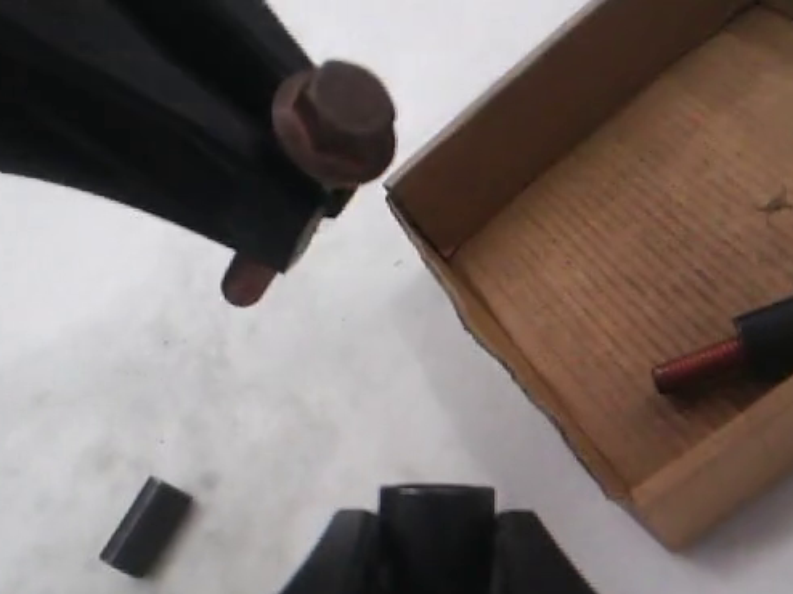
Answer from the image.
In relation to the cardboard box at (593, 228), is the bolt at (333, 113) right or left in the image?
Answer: Left.
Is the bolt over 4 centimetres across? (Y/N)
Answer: N.
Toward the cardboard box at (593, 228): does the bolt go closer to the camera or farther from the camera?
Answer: Farther.
